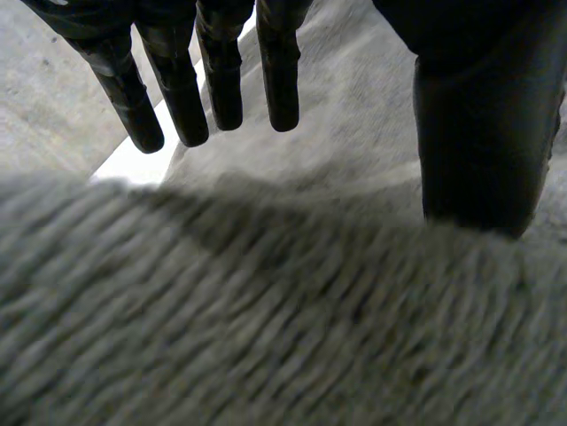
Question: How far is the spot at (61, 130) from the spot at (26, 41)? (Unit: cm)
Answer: about 12.8 centimetres

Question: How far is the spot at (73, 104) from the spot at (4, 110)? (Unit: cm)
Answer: about 8.9 centimetres

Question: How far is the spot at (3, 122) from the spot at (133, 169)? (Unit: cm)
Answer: about 18.6 centimetres

